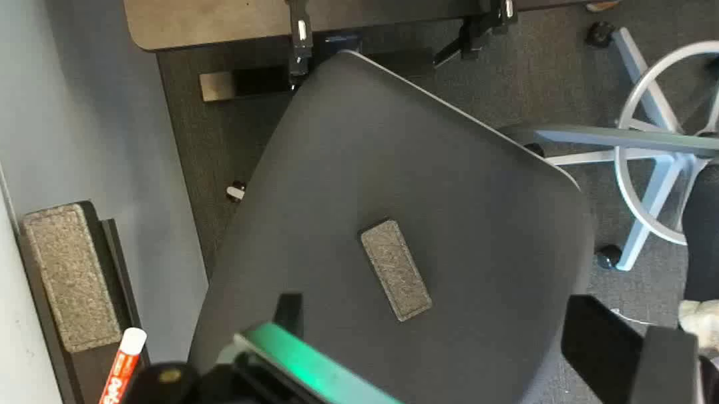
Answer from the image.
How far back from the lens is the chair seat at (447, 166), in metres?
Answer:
0.614 metres
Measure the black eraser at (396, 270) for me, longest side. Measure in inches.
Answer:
5.3 inches
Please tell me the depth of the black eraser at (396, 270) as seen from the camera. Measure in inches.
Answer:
24.9 inches
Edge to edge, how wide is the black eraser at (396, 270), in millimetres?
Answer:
53 millimetres
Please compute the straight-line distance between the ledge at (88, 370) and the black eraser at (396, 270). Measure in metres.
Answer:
0.363 metres
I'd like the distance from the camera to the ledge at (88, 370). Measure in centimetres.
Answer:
45.3 centimetres
